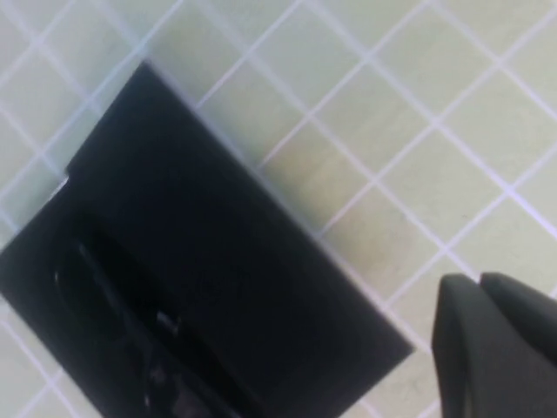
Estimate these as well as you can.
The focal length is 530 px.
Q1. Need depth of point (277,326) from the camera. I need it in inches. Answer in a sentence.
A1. The distance between the lens and point (277,326) is 10.7 in.

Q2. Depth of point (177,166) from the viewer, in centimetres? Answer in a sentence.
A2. The distance between the lens and point (177,166) is 29.4 cm.

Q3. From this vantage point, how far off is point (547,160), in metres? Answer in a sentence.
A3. The z-distance from the camera to point (547,160) is 0.265 m.

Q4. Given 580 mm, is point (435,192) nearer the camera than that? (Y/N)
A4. Y

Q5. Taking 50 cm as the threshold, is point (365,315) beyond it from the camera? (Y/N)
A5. N

